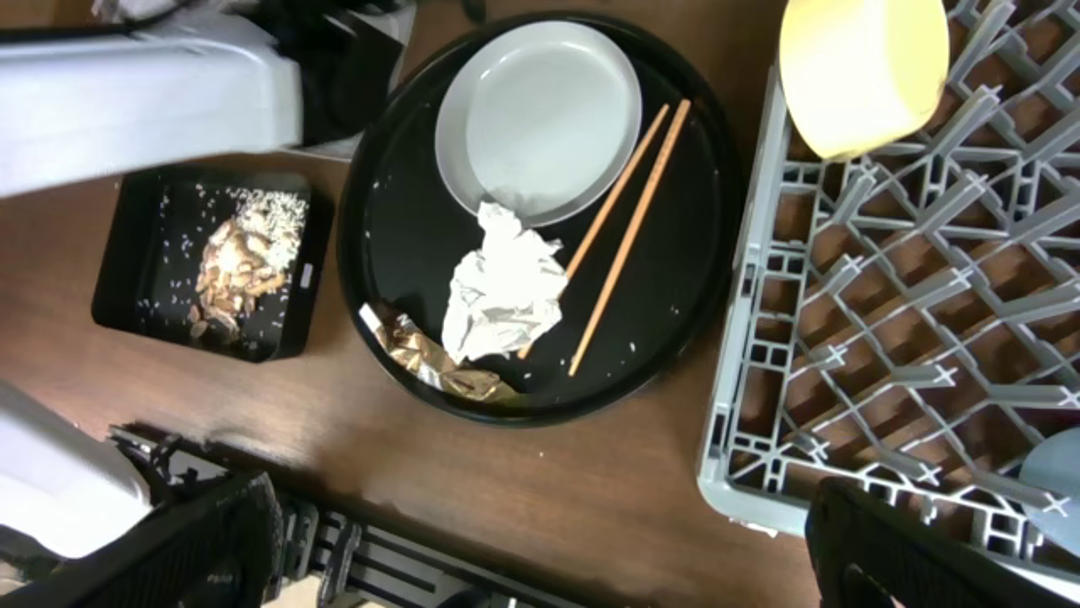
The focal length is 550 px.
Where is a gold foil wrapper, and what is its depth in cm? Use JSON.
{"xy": [417, 353], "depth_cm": 47.7}
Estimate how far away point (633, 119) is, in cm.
45.4
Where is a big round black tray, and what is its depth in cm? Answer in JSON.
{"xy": [407, 228], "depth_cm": 52.4}
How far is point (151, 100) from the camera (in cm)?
24.2
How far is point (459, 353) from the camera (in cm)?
46.0
